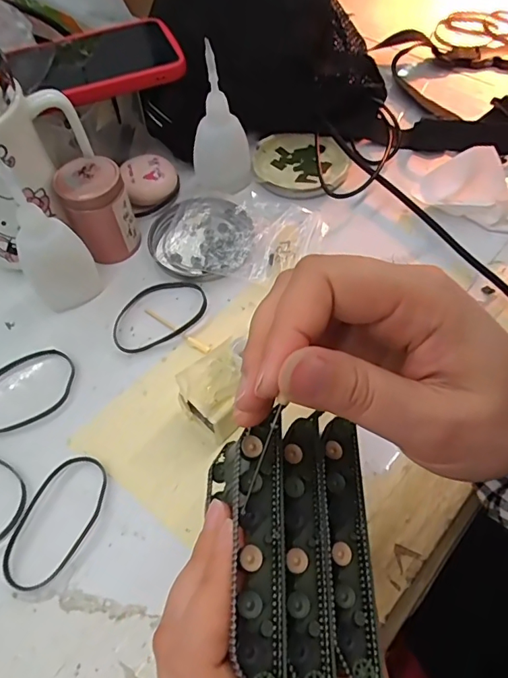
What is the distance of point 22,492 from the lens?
0.284m

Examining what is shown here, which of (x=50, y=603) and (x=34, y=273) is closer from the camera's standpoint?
(x=50, y=603)

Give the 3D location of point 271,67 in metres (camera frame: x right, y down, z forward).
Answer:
(0.014, -0.214, 0.387)

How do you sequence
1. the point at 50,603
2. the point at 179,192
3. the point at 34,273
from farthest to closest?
1. the point at 179,192
2. the point at 34,273
3. the point at 50,603

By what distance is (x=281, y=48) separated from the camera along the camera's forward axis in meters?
0.383

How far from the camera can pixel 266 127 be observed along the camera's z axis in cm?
42.7

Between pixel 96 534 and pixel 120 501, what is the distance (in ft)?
0.067

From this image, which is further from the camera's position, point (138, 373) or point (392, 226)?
point (392, 226)

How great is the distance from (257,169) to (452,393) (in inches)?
12.34

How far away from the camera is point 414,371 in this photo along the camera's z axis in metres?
0.167

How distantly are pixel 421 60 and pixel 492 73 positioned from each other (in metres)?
0.070

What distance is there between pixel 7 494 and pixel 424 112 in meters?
0.452

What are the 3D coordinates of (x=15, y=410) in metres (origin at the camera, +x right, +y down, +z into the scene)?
(-0.150, 0.045, 0.309)

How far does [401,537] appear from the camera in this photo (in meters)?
0.261

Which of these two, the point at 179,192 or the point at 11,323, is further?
the point at 179,192

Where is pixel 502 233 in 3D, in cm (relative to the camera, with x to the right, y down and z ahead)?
(18.9, -8.0, 37.3)

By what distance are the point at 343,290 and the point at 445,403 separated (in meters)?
0.049

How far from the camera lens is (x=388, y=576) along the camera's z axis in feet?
0.829

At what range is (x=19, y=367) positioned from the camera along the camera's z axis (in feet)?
1.072

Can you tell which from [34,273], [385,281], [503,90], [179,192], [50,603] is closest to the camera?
[385,281]

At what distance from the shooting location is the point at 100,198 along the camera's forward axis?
32.8cm

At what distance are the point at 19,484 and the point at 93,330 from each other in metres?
0.109

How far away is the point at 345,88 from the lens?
1.349ft
